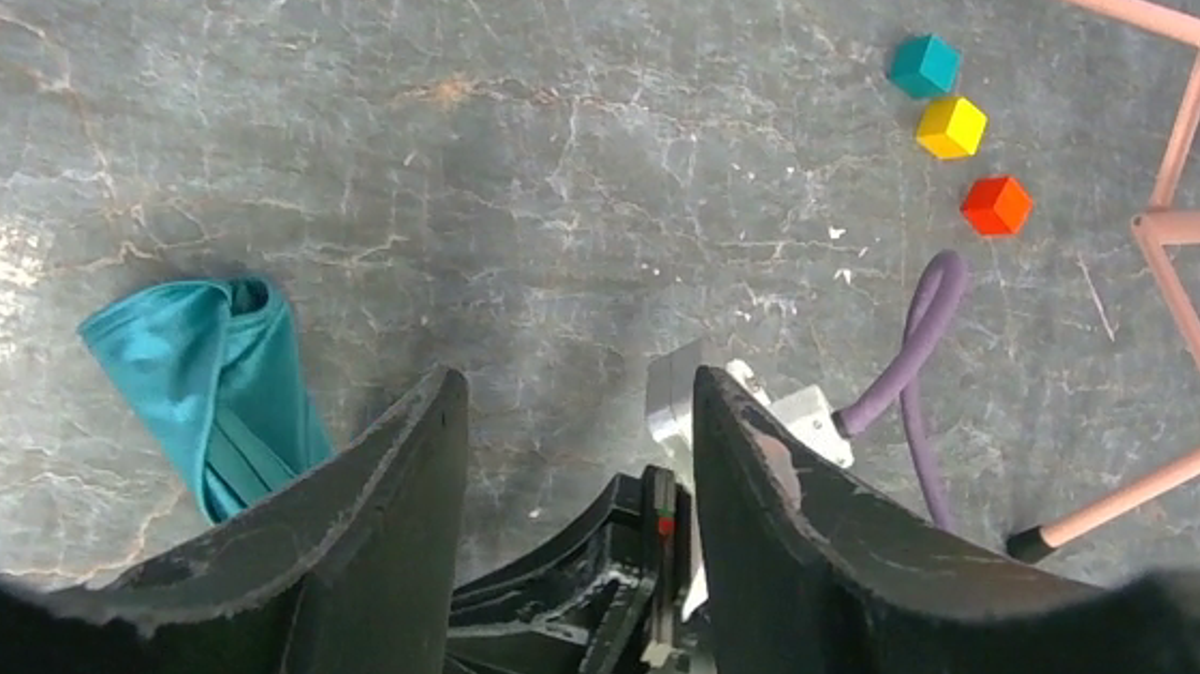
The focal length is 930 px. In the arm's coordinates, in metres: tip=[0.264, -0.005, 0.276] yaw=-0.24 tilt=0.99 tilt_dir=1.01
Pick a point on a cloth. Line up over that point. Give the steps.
Cloth: at (189, 342)
Spot straight below the gripper: (302, 334)
Offset right in the picture ≈ -0.045 m
Offset up in the picture ≈ -0.002 m
Picture right, in the arm's axes = (cos(yaw), sin(yaw)) = (cos(-0.24), sin(-0.24)) = (0.971, -0.238)
Picture up, in the arm's axes = (-sin(yaw), cos(yaw)) = (0.238, 0.971)
Move = offset right × picture right + offset up × picture up = -0.045 × (0.971, -0.238) + (-0.002) × (0.238, 0.971) = (-0.044, 0.009) m
Goal = tip + move = (0.264, -0.005) + (-0.044, 0.009) = (0.220, 0.004) m
Distance to move = √((-0.044)² + 0.009²) = 0.045 m
Lined up before the move (within 0.02 m)? 0.045 ≥ 0.02, so no
